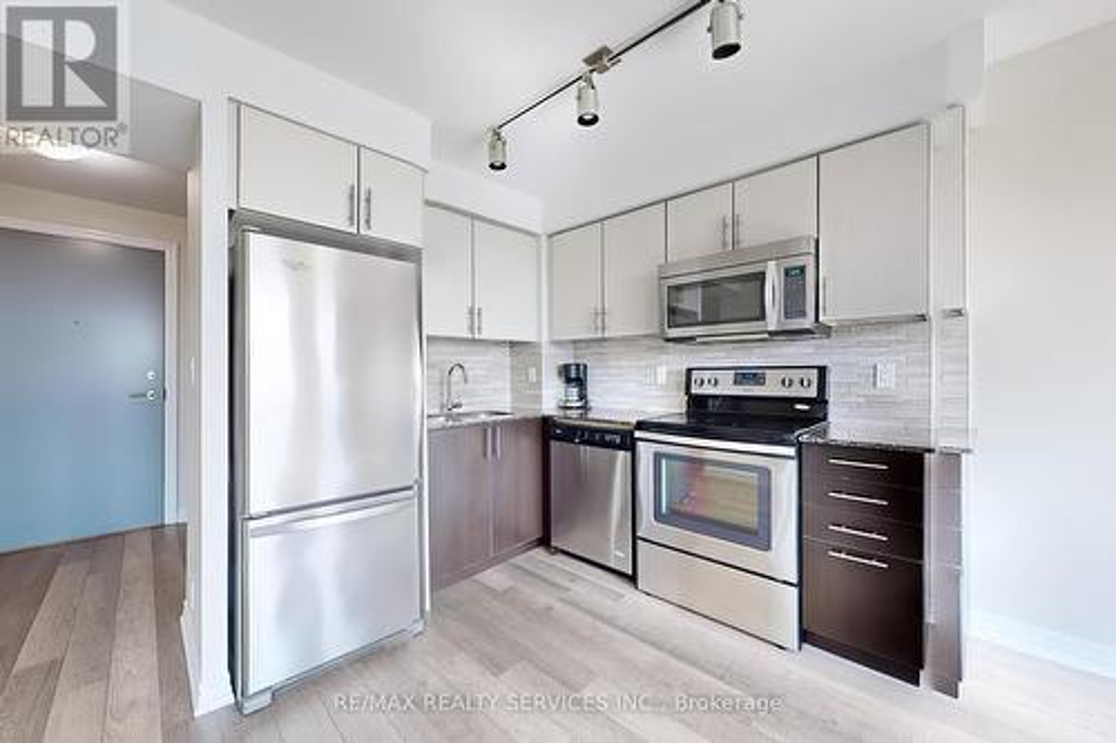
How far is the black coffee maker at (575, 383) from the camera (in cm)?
341.4
